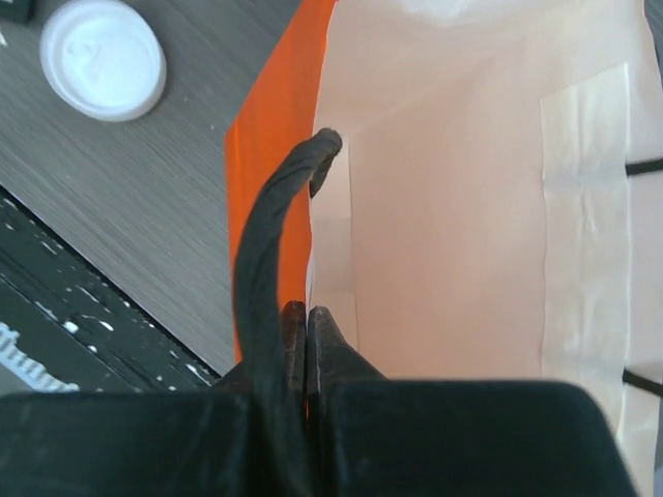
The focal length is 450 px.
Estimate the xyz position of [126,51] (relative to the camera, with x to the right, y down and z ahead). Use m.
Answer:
(-0.170, -0.164, 0.367)

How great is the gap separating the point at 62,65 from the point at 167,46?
8.9 cm

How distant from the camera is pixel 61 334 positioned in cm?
41.9

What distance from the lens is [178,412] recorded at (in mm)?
32

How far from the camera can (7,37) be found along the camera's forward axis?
384mm

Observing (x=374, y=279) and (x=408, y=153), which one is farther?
(x=374, y=279)

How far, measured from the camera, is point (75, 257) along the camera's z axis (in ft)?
1.362

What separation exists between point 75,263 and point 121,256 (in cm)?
4.4

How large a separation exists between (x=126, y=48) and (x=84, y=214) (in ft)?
0.508

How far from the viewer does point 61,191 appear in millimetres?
405

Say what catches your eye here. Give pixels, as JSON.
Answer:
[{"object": "orange paper bag", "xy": [462, 206]}]

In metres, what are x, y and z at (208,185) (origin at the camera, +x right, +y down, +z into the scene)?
(-0.115, -0.059, 0.418)

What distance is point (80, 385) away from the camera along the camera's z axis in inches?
16.82

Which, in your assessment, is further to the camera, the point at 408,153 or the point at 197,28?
the point at 197,28

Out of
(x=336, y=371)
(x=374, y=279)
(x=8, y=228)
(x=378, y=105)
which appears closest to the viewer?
(x=336, y=371)

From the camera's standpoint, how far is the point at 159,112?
405 millimetres

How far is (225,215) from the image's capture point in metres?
0.422
